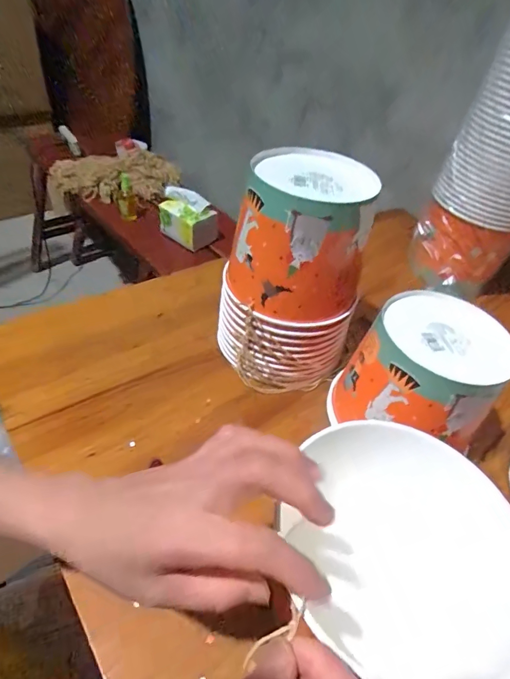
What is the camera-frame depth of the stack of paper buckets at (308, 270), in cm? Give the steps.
Edge pixels: (319, 150), (266, 393)
True span across the view: about 28.9 cm
Span in the image = sqrt((319 - 266)^2 + (393 - 150)^2) = 249 px
Focal length: about 410 px
Depth = focal length * true span / span in the image = 410 * 28.9 / 249 = 47.6 cm
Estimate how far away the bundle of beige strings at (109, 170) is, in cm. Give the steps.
Edge pixels: (49, 181), (179, 173)
True span across the view: about 39.8 cm
Span in the image = sqrt((179 - 49)^2 + (181 - 173)^2) = 130 px
Depth = focal length * true span / span in the image = 410 * 39.8 / 130 = 125.5 cm
